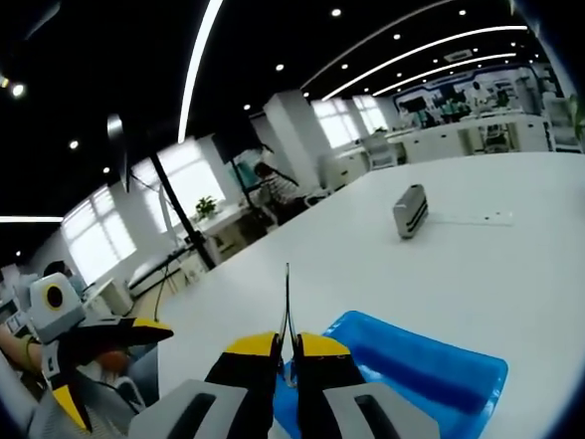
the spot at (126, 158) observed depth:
51 centimeters
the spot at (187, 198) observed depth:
387 centimeters
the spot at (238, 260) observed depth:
64 centimeters
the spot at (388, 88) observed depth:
481 centimeters
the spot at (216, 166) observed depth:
419 centimeters
